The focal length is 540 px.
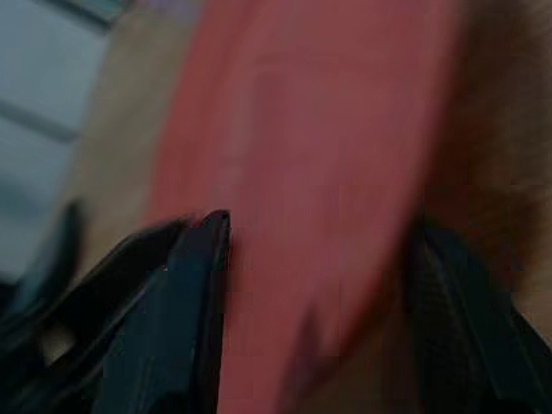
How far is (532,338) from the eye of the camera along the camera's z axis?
0.077m

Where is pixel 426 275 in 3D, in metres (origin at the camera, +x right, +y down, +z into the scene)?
(0.024, 0.011, 0.091)

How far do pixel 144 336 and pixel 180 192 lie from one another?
171mm

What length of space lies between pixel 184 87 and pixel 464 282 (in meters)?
0.218

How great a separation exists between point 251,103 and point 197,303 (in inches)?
5.92

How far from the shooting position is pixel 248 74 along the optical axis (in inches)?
8.87

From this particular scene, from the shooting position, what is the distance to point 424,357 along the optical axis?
0.297 feet

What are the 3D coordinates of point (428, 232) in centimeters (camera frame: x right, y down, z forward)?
(2.7, 0.4, 9.7)

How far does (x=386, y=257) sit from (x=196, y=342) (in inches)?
1.57

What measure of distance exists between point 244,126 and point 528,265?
13.3 centimetres

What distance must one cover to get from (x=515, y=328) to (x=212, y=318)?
42mm

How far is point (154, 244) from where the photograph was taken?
0.228 metres

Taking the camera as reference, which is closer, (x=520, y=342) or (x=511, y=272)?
(x=520, y=342)

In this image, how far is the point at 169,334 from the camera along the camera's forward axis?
0.247 feet

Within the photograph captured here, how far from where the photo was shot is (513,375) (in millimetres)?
71

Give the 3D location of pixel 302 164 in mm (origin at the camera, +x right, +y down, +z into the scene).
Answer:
(8, -14, 172)

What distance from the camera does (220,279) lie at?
0.287 ft

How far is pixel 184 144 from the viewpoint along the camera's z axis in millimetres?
256

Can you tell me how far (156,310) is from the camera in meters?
0.079
